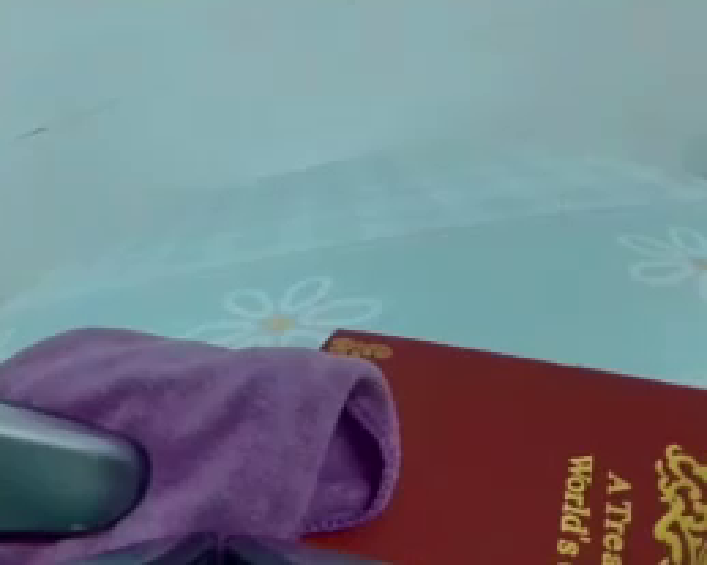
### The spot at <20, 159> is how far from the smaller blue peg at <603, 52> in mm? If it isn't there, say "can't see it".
can't see it

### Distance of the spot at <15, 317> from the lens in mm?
404

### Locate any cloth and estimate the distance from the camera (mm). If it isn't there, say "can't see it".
<244, 416>, 105 mm

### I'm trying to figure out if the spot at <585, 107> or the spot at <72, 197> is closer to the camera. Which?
spot at <72, 197>

